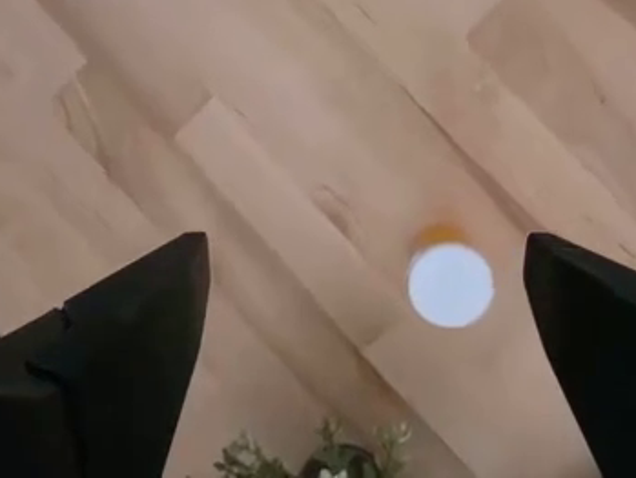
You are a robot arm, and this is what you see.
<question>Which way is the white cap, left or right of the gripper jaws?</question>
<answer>right</answer>
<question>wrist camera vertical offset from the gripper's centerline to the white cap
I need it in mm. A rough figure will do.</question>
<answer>down 116 millimeters</answer>
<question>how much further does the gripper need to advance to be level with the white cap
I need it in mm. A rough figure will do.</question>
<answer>about 174 millimeters</answer>
